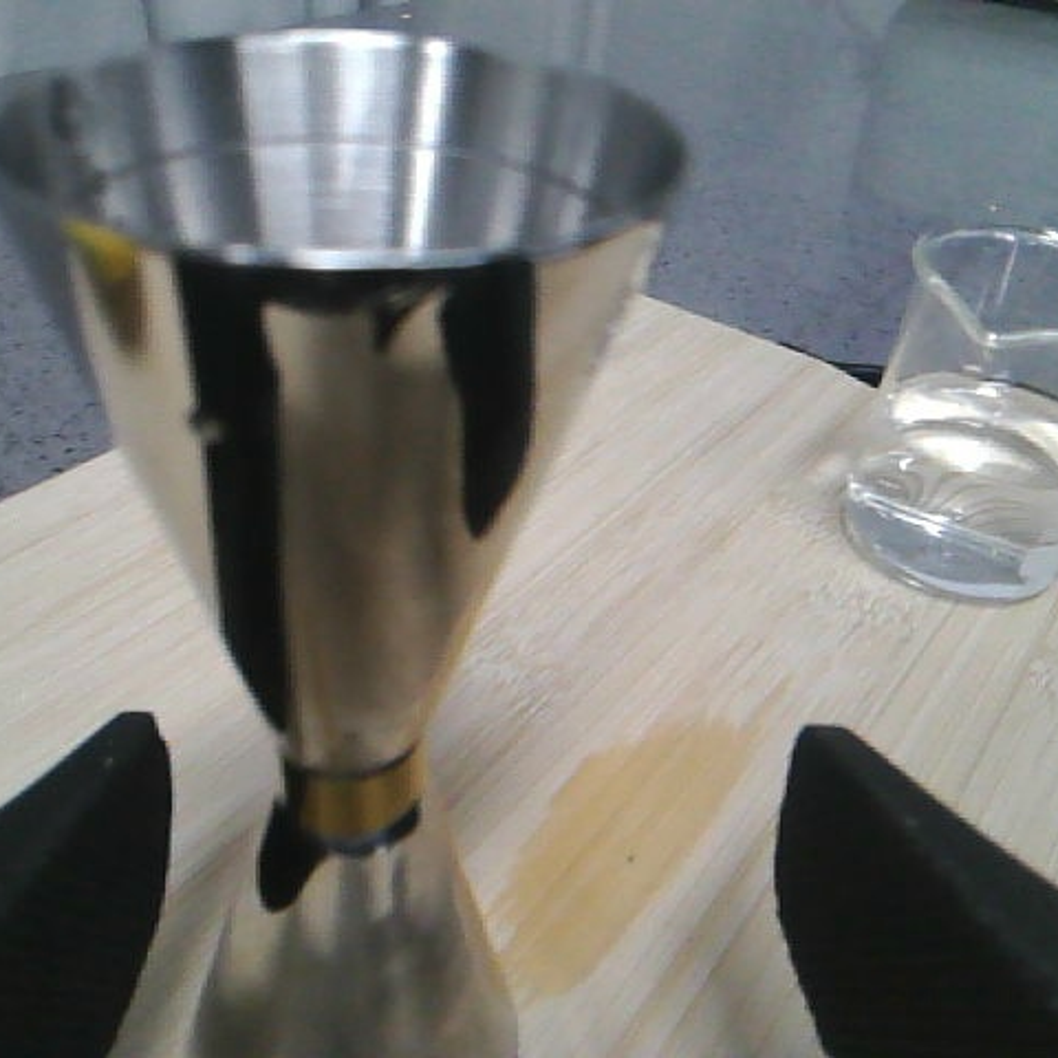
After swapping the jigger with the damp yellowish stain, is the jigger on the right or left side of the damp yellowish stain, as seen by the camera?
right

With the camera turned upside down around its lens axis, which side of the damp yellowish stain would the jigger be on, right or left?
right

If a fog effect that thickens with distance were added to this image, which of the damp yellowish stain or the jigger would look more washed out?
the damp yellowish stain

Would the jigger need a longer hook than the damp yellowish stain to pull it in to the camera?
no

